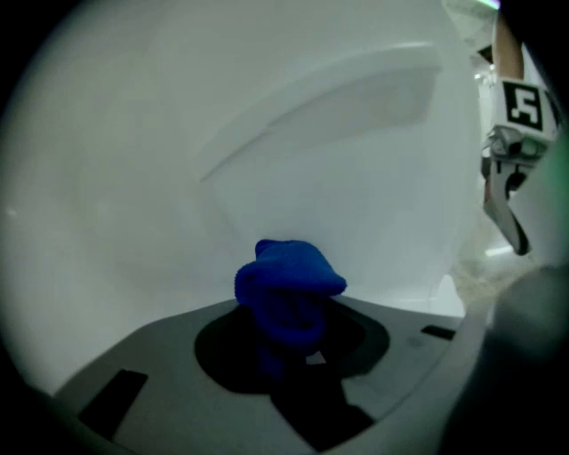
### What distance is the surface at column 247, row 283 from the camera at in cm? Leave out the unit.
8.0

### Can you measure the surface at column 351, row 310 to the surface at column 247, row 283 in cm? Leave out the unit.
6.3

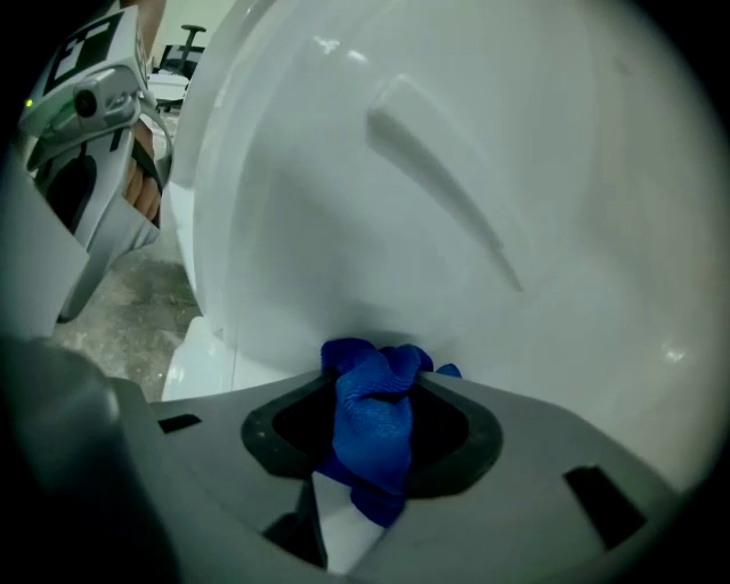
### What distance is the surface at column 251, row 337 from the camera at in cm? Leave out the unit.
8.7

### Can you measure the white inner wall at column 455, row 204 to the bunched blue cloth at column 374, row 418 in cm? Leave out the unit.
10.7

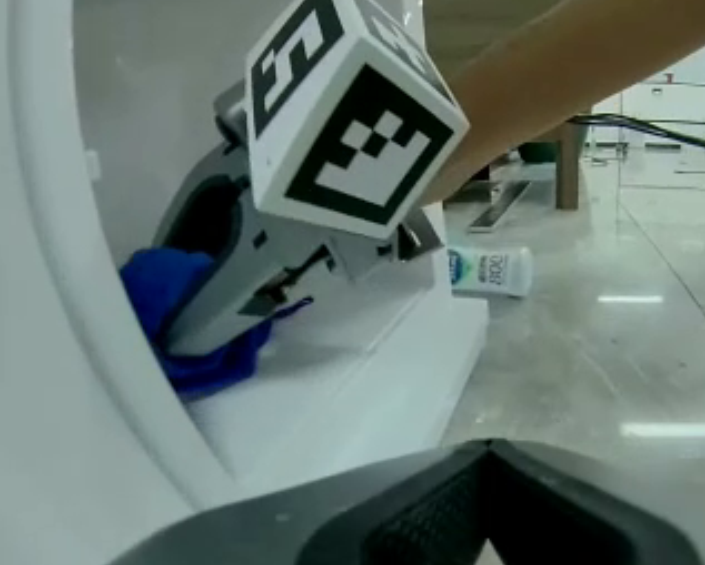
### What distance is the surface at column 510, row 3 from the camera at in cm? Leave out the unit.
64.7

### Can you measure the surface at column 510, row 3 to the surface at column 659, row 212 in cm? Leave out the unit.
69.0

